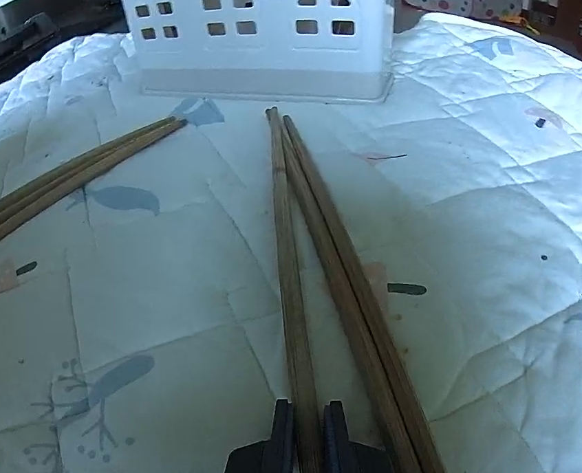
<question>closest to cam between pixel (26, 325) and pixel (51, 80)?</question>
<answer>Pixel (26, 325)</answer>
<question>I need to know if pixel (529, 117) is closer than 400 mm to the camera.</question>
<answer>Yes</answer>
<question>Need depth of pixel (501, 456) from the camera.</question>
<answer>105 mm</answer>
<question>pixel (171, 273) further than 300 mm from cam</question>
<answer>No</answer>
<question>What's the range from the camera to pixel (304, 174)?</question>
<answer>210 mm</answer>
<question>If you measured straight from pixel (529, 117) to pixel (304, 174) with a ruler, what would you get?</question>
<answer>171 mm</answer>
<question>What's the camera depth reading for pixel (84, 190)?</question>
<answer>228 mm</answer>
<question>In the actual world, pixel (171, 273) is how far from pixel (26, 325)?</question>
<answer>72 mm</answer>
